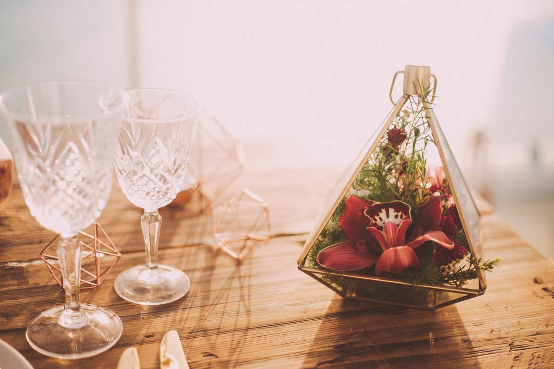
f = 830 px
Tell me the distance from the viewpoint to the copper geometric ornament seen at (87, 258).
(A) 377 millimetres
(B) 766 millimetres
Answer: B
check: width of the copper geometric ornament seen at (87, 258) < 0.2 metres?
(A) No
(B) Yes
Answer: B
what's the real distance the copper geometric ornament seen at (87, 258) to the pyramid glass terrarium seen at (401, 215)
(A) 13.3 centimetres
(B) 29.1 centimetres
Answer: B
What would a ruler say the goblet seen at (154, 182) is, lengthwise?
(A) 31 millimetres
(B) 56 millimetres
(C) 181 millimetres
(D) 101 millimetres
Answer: C
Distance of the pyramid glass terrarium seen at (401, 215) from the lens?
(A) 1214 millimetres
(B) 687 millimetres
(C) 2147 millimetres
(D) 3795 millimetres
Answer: B
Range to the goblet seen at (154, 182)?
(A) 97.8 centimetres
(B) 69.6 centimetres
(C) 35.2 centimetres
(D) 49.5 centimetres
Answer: B
